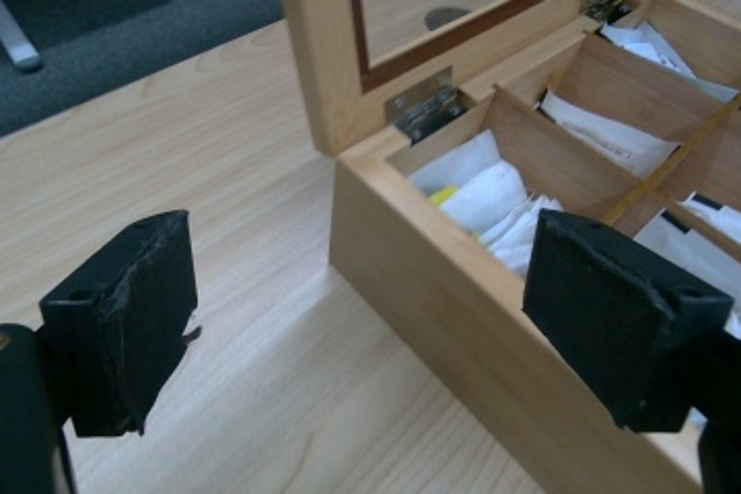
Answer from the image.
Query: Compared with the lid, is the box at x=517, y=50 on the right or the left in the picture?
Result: right
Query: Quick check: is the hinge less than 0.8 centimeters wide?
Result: nope
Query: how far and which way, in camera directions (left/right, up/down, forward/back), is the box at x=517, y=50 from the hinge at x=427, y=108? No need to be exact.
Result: right by 5 centimeters; up by 3 centimeters; forward by 2 centimeters
